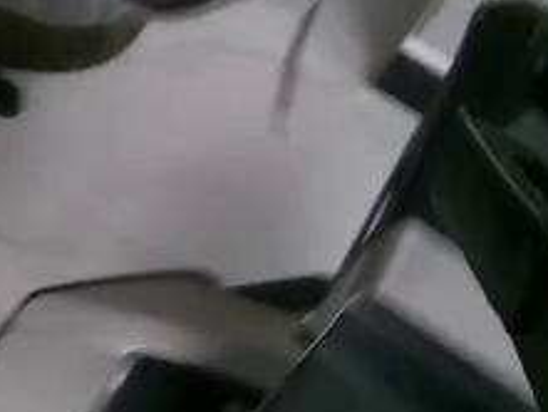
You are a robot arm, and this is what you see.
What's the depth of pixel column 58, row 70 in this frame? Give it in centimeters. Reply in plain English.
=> Seen from the camera, pixel column 58, row 70 lies at a depth of 101.3 cm.
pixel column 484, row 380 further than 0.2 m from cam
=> yes
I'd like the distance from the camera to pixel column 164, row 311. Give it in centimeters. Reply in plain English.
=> From where the picture was taken, pixel column 164, row 311 is about 66.0 cm away.
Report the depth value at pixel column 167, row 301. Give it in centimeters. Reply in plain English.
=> The z-distance from the camera to pixel column 167, row 301 is 66.9 cm.
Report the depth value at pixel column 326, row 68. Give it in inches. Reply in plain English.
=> The distance between the lens and pixel column 326, row 68 is 46.9 in.
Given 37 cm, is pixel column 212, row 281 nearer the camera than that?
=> no
